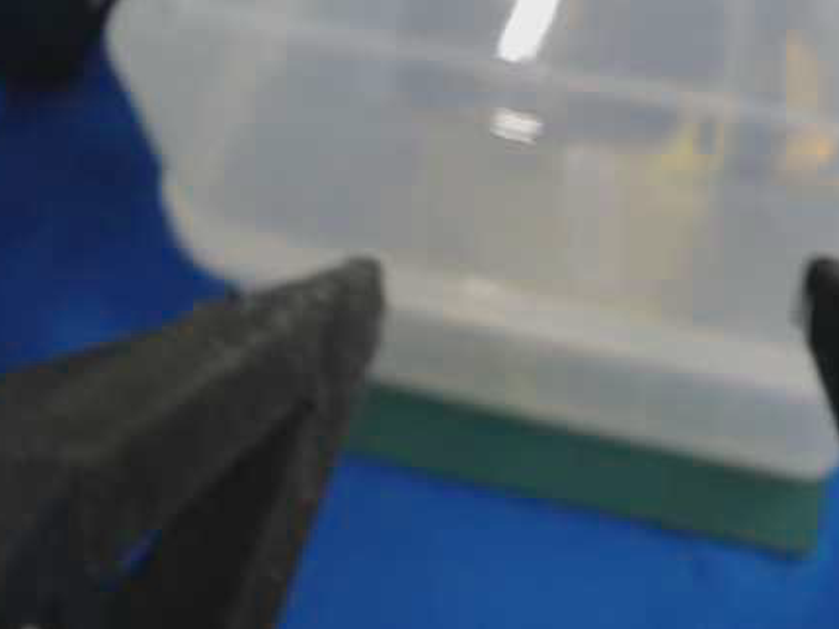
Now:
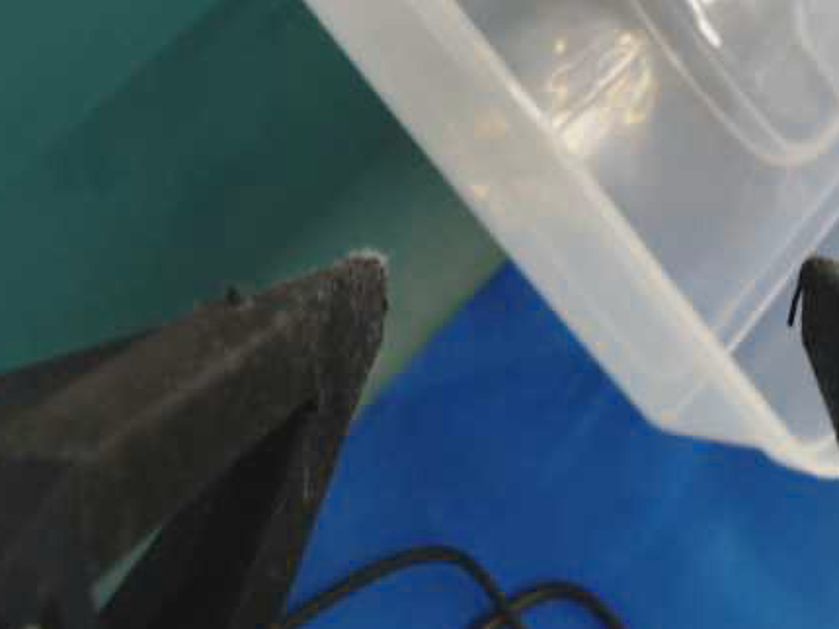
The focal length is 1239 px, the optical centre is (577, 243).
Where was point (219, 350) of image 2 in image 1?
on the gripper
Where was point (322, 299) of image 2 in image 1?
on the gripper
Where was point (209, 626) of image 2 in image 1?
on the gripper
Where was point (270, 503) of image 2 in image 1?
on the gripper
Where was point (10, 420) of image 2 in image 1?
on the gripper
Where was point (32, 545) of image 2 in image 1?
on the gripper
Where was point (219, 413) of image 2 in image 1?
on the gripper
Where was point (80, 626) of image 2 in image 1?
on the gripper
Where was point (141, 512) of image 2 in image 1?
on the gripper
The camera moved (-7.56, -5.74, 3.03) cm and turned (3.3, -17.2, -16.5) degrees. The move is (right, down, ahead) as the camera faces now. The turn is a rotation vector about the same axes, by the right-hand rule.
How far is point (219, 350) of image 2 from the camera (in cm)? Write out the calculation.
In image 1: it moves with the camera, so can't triangulate
Depth: about 12.0 cm
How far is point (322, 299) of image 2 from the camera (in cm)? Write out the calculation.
In image 1: it moves with the camera, so can't triangulate
Depth: about 14.1 cm
